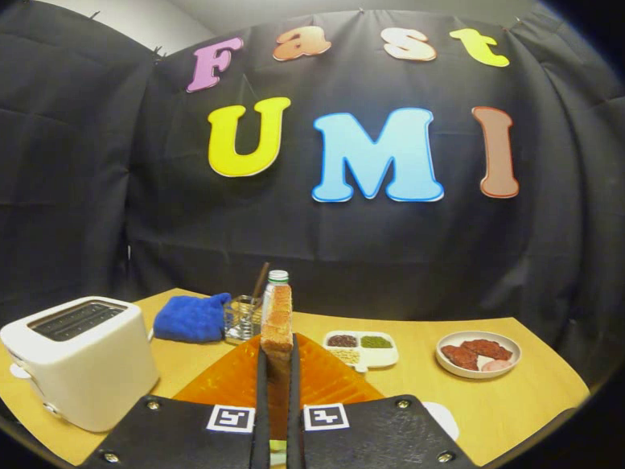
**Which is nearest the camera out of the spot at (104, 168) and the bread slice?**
the bread slice

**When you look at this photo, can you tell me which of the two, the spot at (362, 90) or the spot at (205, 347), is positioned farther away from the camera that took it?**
the spot at (362, 90)

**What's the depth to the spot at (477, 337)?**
49.2 centimeters

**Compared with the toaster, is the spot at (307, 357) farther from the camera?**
no

